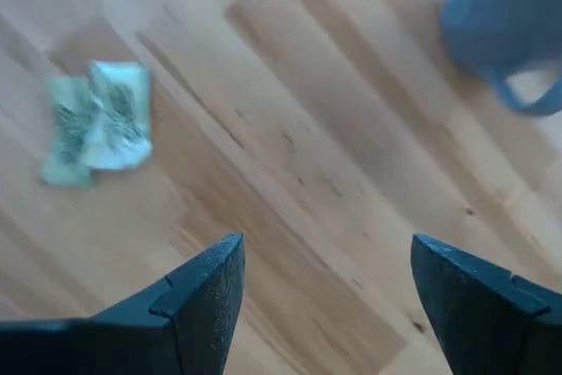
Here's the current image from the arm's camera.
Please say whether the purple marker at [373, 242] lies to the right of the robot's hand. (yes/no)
I'd need a view that shows the purple marker, and this one doesn't.

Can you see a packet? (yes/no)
yes

